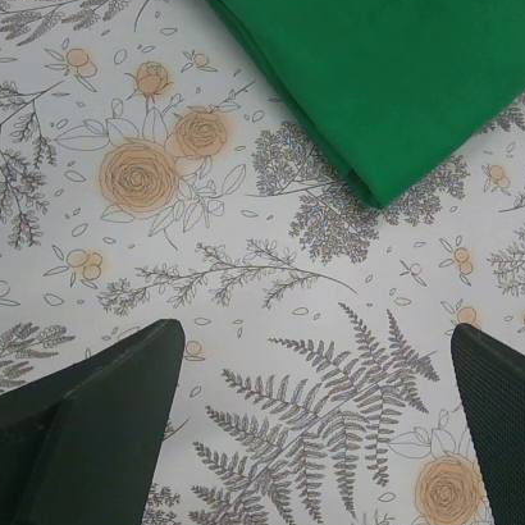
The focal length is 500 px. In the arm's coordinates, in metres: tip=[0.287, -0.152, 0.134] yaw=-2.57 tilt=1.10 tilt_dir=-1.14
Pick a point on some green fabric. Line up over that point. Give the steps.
Green fabric: pixel (392, 56)
Going straight down, the gripper lands at: (253, 350)
Gap right in the picture ≈ 0.065 m
Gap up in the picture ≈ 0.159 m
Picture right, in the arm's axes = (cos(yaw), sin(yaw)) = (cos(-2.57), sin(-2.57)) = (-0.841, -0.541)
Picture up, in the arm's axes = (-sin(yaw), cos(yaw)) = (0.541, -0.841)
Move = gap right × picture right + gap up × picture up = 0.065 × (-0.841, -0.541) + 0.159 × (0.541, -0.841) = (0.031, -0.169) m
New position = tip + move = (0.287, -0.152) + (0.031, -0.169) = (0.318, -0.321) m
Distance to move = √(0.031² + (-0.169)²) = 0.172 m
Already lined up (within 0.02 m)? 0.172 ≥ 0.02, so no
